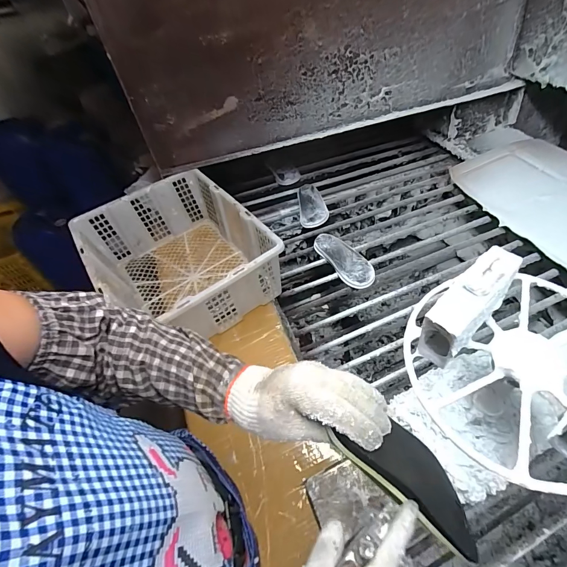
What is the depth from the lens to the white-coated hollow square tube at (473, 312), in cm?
40.5
